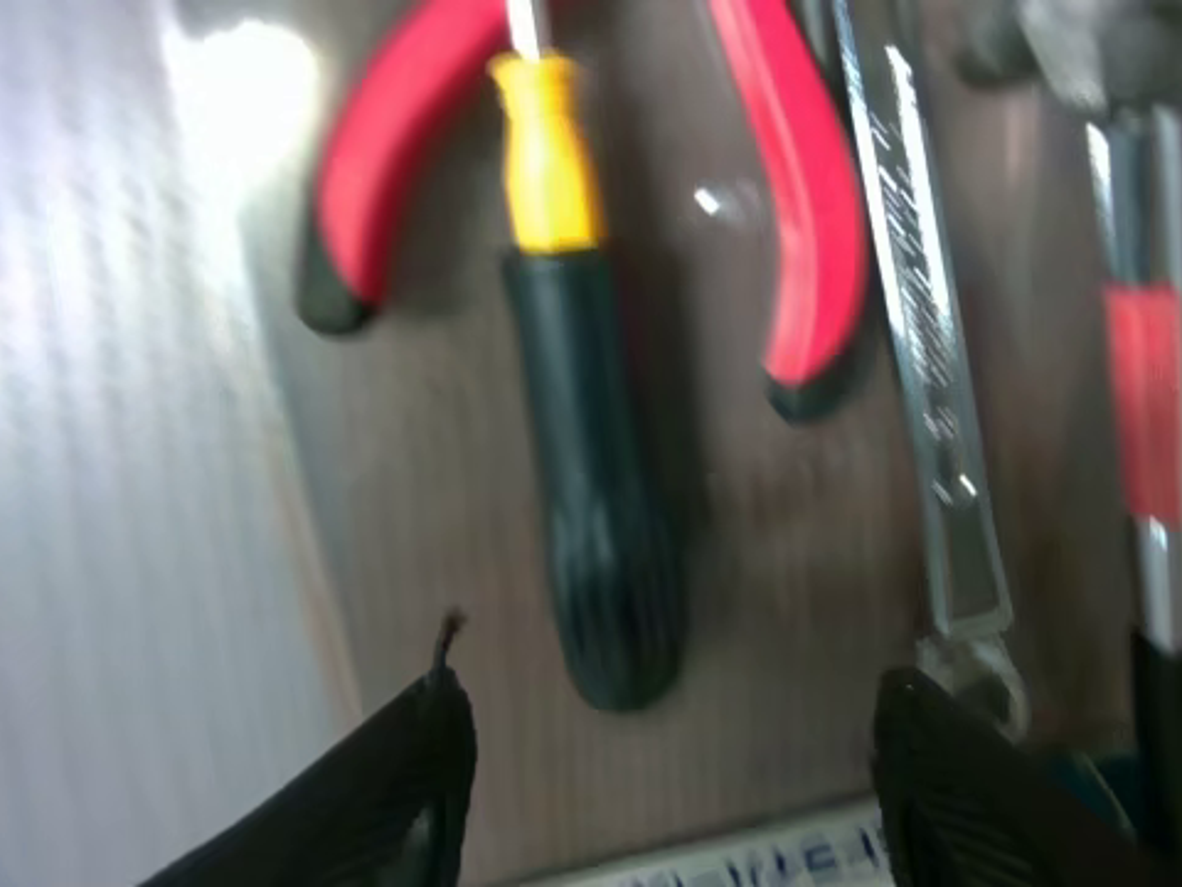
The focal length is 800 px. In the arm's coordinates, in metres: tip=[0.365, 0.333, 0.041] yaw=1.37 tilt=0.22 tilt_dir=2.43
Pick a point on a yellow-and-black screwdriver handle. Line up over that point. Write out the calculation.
Yellow-and-black screwdriver handle: at (609, 530)
Where the gripper would land: (648, 611)
Gap right in the image: about -0.006 m
Gap up in the image: about 0.014 m
Image right, in the arm's axes = (cos(yaw), sin(yaw)) = (cos(1.37), sin(1.37)) = (0.199, 0.980)
Image up, in the arm's axes = (-sin(yaw), cos(yaw)) = (-0.980, 0.199)
Move = gap right * image right + gap up * image up = -0.006 * (0.199, 0.980) + 0.014 * (-0.980, 0.199) = (-0.015, -0.003) m
New position = tip + move = (0.365, 0.333) + (-0.015, -0.003) = (0.350, 0.330) m
Distance to move = sqrt((-0.015)^2 + (-0.003)^2) = 0.015 m
Lined up before the move (within 0.02 m)? 0.015 < 0.02, so yes
